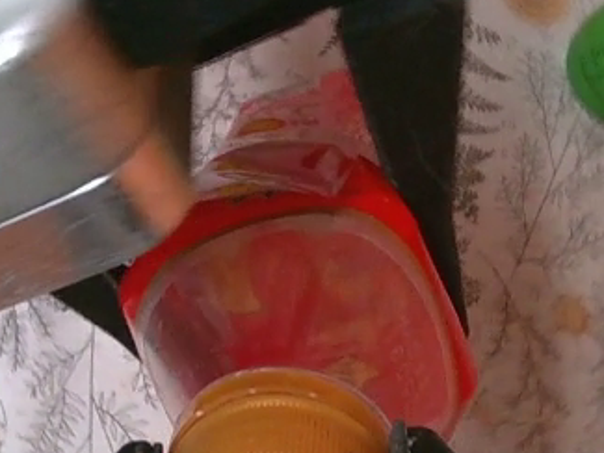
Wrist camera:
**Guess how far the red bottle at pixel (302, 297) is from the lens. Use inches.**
The red bottle at pixel (302, 297) sits about 5.1 inches away.

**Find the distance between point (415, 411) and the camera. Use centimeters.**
It's about 14.1 centimeters away.

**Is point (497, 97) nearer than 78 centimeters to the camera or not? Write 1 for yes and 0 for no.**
1

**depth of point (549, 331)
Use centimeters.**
About 35.3 centimeters.

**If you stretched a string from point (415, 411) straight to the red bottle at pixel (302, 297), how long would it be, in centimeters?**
Approximately 3.4 centimeters.

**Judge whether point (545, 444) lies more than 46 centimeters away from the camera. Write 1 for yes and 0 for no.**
0

